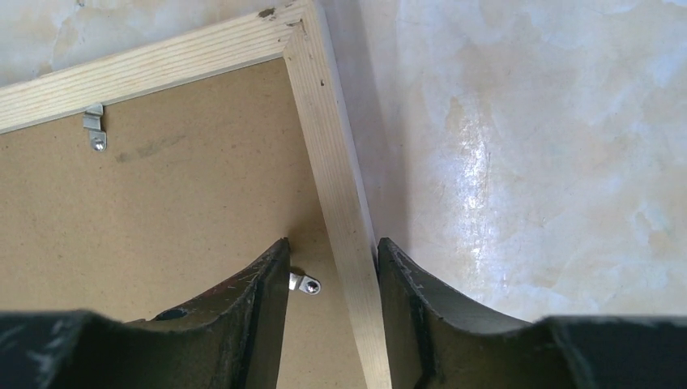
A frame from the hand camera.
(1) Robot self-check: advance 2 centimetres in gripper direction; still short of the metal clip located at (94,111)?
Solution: Yep
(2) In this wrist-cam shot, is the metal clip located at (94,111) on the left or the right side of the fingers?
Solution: Hmm, left.
